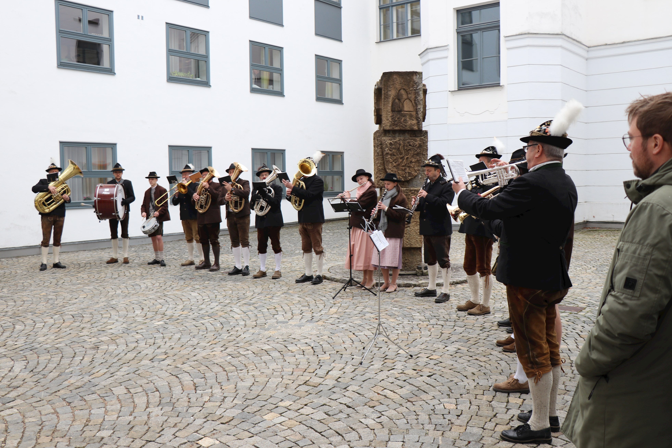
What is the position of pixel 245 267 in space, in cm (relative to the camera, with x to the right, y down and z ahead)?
(-176, 85, 1057)

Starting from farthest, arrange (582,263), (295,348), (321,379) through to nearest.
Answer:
(582,263)
(295,348)
(321,379)

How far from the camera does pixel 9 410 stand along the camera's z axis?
429 cm

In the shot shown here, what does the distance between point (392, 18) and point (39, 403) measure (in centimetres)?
2109

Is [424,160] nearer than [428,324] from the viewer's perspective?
No

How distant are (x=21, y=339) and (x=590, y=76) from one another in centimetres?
1668

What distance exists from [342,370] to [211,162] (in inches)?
530

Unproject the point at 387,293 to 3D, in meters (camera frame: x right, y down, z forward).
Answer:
(0.81, 1.10, 8.54)

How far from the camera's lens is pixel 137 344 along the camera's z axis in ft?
19.7

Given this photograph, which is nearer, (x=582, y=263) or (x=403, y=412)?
(x=403, y=412)

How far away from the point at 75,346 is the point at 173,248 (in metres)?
9.13

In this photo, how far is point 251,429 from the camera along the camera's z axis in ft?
12.7

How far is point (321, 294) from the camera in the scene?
852cm

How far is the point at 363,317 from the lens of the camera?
6.96 metres

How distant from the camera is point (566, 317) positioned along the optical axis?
22.3ft

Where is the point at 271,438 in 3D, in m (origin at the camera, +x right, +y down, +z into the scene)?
(-0.44, 1.48, 3.73)

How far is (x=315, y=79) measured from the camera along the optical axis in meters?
20.7

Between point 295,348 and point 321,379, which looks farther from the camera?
point 295,348

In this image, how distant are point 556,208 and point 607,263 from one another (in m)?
8.47

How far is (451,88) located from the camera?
17120mm

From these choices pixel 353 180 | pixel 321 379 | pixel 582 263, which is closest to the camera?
pixel 321 379

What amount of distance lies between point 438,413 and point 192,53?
50.5ft

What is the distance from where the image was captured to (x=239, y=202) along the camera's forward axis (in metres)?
10.5
